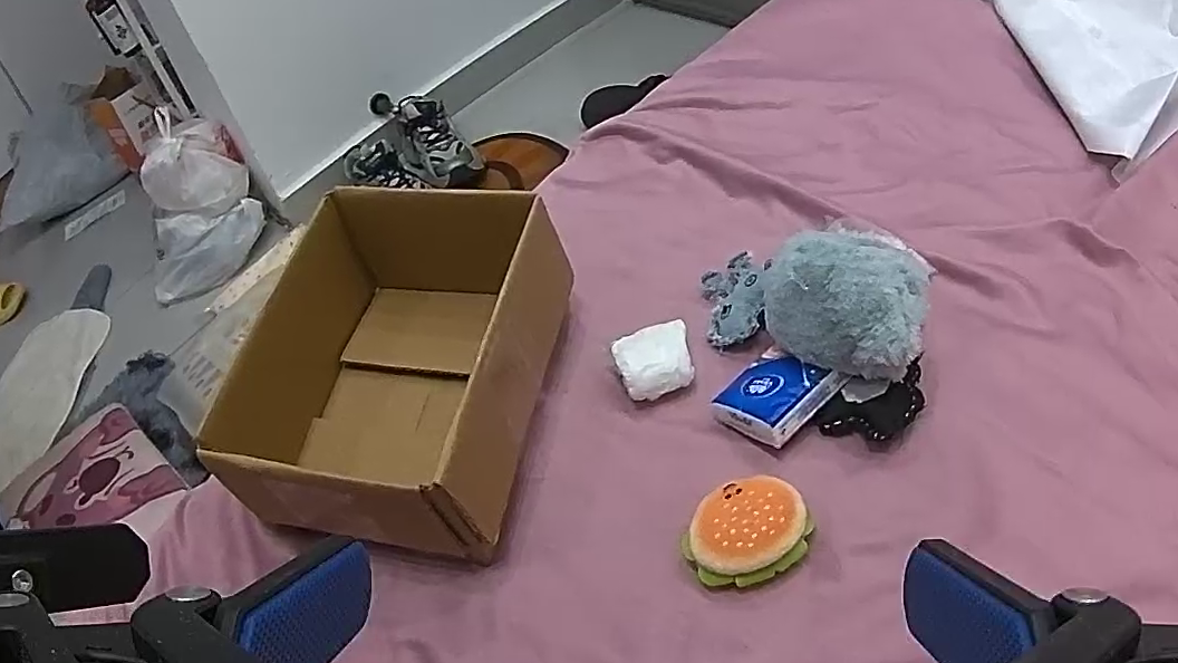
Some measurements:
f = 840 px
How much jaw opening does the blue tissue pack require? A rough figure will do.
Approx. 5 cm
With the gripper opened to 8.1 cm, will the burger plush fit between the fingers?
Yes
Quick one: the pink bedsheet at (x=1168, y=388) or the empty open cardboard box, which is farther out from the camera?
The empty open cardboard box
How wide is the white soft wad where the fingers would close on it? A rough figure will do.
Approx. 4 cm
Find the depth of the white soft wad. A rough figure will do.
Approx. 45 cm
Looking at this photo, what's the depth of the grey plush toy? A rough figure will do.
Approx. 38 cm
